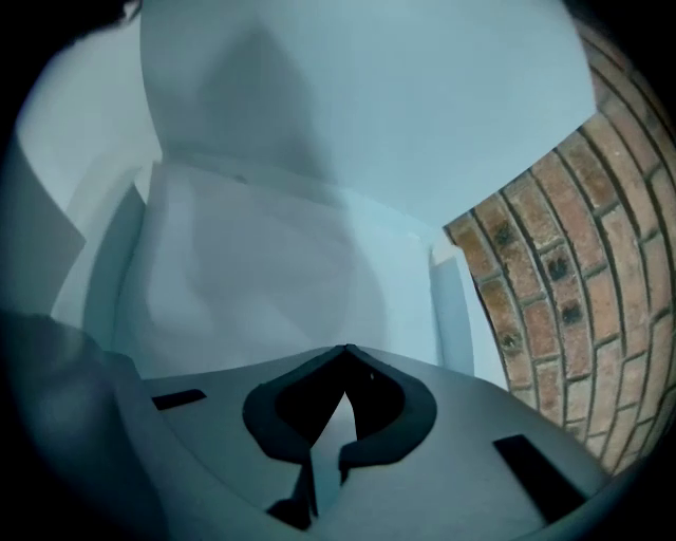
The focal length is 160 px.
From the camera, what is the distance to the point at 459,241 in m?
0.258

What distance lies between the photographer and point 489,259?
0.219 metres

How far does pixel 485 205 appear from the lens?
0.203 metres

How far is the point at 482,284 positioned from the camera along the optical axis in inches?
9.33
